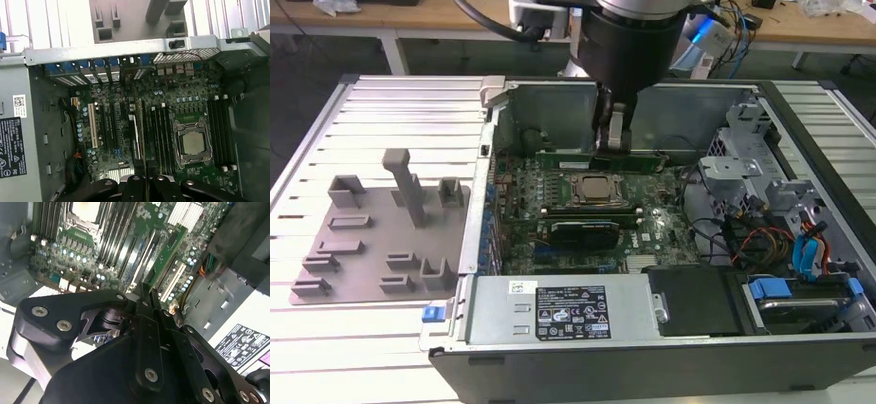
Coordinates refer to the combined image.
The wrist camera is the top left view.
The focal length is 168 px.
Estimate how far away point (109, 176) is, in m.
0.330
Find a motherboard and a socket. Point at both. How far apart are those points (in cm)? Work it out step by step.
Motherboard: pixel (185, 95), depth ≈ 35.5 cm
Socket: pixel (192, 143), depth ≈ 34.5 cm
Difference in the image plane ≈ 10.2 cm
Depth difference = 35.5 - 34.5 = 1.0 cm
Distance = √(difference in the image plane² + depth difference²) = √(10.2² + 1.0²) = 10.2 cm
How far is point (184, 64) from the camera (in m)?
0.327
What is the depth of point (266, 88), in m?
0.263
